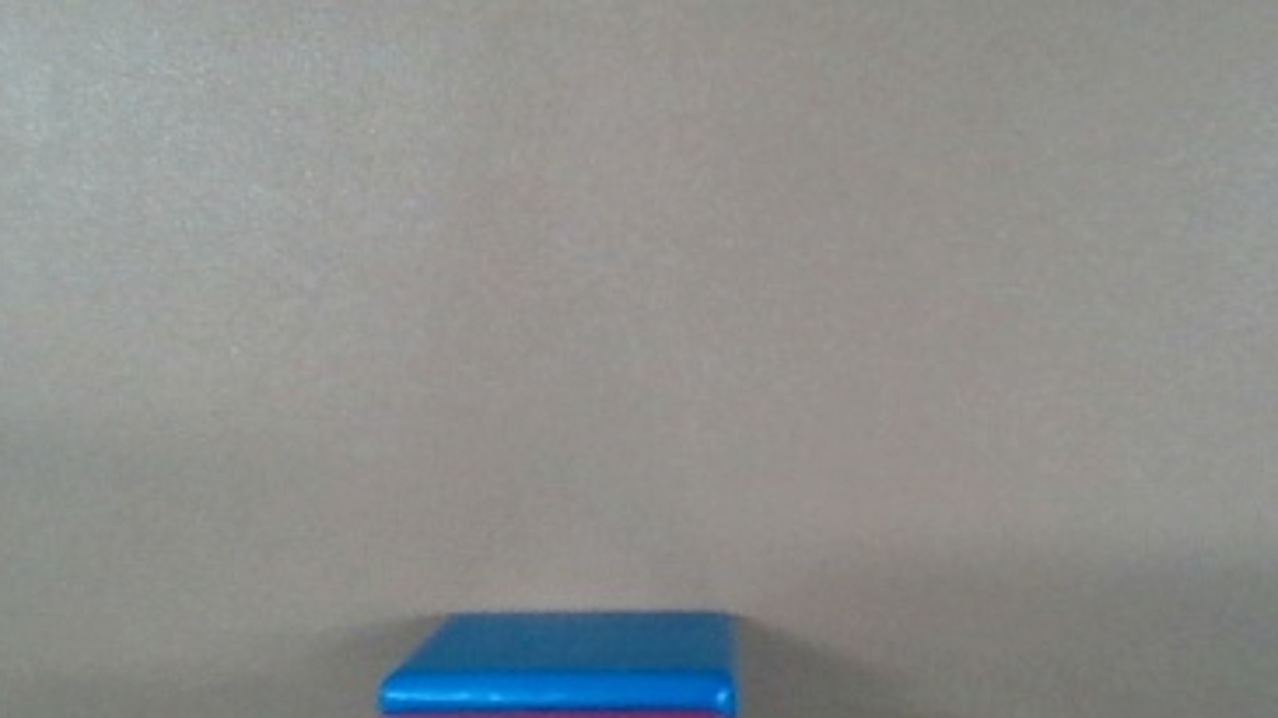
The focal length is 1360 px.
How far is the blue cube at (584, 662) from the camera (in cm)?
19.8
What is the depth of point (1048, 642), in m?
0.230
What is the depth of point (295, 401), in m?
0.237
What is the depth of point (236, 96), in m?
0.236
